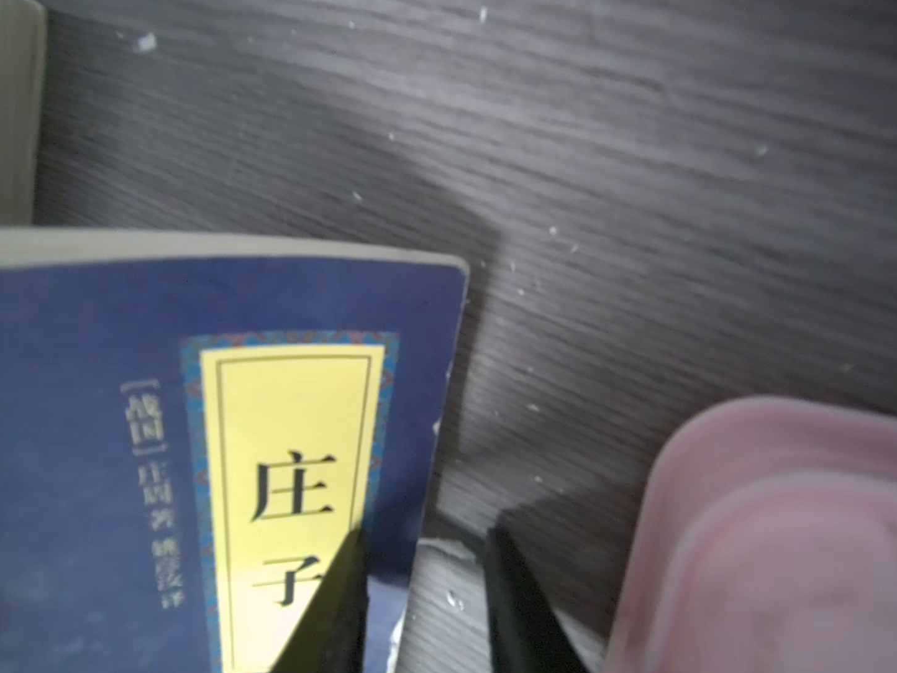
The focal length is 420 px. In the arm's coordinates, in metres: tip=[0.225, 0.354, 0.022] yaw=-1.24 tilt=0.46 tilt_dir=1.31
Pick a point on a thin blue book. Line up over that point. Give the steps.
Thin blue book: pixel (147, 410)
Going straight down, the gripper lands at: (439, 527)
Gap right in the image ~ -0.032 m
Gap up in the image ~ 0.042 m
Image right, in the arm's axes = (cos(yaw), sin(yaw)) = (cos(-1.24), sin(-1.24)) = (0.325, -0.946)
Image up, in the arm's axes = (-sin(yaw), cos(yaw)) = (0.946, 0.325)
Move = gap right * image right + gap up * image up = -0.032 * (0.325, -0.946) + 0.042 * (0.946, 0.325) = (0.029, 0.044) m
Goal = tip + move = (0.225, 0.354) + (0.029, 0.044) = (0.254, 0.398) m
Length of the move = sqrt(0.029**2 + 0.044**2) = 0.053 m
Lined up before moving (within 0.02 m)? 0.053 >= 0.02, so no
